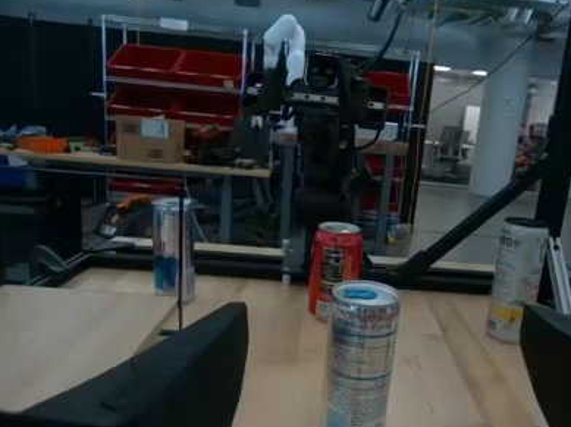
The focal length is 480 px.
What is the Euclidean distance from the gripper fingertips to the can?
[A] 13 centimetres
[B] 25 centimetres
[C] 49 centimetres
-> [B]
